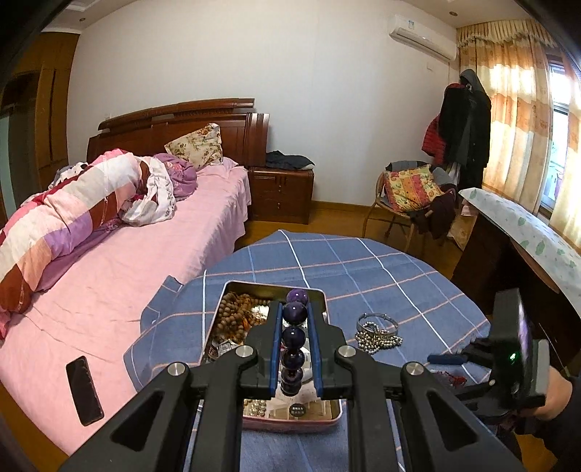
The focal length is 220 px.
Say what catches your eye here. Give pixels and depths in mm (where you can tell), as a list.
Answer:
- dark purple bead bracelet (294, 341)
- chair (381, 184): 1533 mm
- round worktop (381, 276): 436 mm
- pink bed (153, 261): 622 mm
- silver bangle (378, 321)

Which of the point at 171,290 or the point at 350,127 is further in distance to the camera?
the point at 350,127

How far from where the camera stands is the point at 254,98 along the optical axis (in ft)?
5.46

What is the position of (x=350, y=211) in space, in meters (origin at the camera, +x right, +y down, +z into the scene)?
(0.617, -0.423, 2.321)

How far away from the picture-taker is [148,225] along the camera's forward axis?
2.675ft

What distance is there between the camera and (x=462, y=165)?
1.40m

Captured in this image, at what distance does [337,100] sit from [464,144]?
1215 millimetres

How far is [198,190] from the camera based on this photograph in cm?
122.4

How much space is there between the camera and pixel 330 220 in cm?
206.1

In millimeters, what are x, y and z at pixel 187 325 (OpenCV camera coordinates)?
(-151, 107, 285)

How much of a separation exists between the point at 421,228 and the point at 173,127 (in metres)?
2.12

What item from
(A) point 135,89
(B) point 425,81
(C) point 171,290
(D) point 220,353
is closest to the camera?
(D) point 220,353

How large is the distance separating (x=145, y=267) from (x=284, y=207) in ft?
4.53

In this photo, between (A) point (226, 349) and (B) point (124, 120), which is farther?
(B) point (124, 120)

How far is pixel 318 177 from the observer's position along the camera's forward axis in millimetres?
2139

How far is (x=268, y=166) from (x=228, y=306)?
1695 mm

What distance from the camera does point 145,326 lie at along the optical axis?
396 mm

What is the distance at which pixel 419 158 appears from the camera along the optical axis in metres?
2.05
